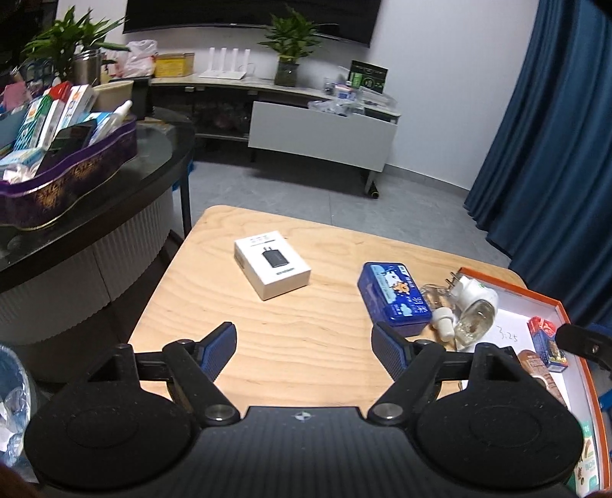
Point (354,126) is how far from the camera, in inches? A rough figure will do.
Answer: 42
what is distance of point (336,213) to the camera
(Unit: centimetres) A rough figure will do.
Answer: 121
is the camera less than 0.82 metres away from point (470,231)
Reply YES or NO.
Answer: NO.
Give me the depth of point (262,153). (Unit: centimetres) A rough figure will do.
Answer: 152
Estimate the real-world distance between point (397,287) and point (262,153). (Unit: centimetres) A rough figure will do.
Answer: 142
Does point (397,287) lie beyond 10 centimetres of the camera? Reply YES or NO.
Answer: YES.
